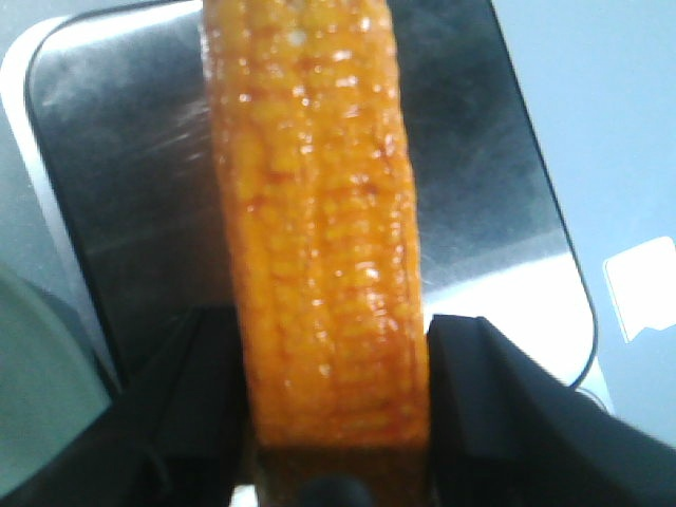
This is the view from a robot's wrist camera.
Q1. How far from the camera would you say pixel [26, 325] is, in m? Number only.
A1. 0.13

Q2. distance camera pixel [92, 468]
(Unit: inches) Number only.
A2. 3

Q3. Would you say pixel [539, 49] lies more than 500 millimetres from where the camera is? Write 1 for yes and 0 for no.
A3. 0

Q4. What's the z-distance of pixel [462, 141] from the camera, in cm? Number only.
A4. 16

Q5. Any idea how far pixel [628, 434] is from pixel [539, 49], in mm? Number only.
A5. 188

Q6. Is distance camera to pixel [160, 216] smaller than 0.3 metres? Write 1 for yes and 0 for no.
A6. 1

